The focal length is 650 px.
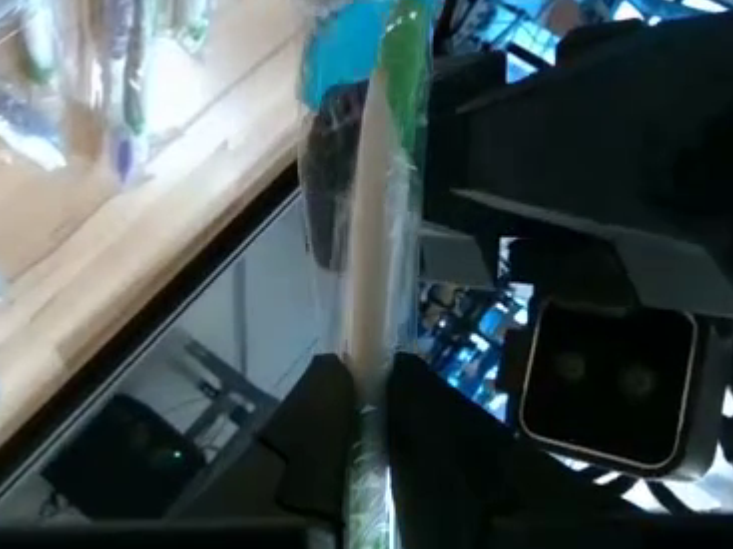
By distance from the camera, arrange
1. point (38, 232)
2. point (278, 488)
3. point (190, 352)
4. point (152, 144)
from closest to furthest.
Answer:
point (278, 488)
point (38, 232)
point (152, 144)
point (190, 352)

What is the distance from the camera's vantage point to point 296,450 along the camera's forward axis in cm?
7.1

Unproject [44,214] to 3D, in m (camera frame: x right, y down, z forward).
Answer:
(-0.154, -0.029, 0.301)

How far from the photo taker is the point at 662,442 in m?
0.177

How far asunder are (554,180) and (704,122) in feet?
0.104

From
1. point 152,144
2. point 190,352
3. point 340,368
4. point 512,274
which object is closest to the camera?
point 340,368

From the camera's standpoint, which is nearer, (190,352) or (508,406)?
(508,406)

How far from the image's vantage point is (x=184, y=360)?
3.044 metres

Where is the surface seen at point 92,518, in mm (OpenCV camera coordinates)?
(-1065, 948, 2442)

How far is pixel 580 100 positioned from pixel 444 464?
0.075 meters

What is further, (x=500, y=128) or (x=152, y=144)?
(x=152, y=144)

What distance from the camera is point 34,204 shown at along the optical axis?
0.290 m

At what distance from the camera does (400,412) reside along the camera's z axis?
0.287 feet

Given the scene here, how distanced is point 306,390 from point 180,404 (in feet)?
10.934

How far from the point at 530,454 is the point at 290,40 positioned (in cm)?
38.4

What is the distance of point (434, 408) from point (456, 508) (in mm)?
18

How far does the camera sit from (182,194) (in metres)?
0.406

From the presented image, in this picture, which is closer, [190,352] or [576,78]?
[576,78]

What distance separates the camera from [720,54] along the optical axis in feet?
0.399

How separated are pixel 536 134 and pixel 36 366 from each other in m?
0.354

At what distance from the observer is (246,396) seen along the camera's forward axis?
309.2cm

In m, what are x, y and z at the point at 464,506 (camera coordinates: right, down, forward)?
(0.010, 0.023, 0.065)

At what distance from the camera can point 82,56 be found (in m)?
0.262
